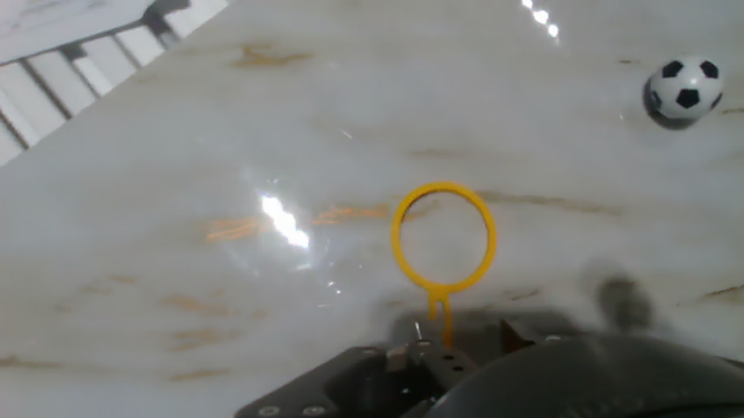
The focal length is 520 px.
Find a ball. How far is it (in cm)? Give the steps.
Location: (686, 85)
Edges: (685, 55), (685, 119)
Apparent size = 119 - 55 = 64 px
Actual size ~ 3.3 cm
Depth = focal length * actual size / apparent size = 520 * 3.3 / 64 = 26.8 cm
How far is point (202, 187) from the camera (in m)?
0.278
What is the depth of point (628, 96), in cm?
30.3
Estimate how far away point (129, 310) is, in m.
0.267
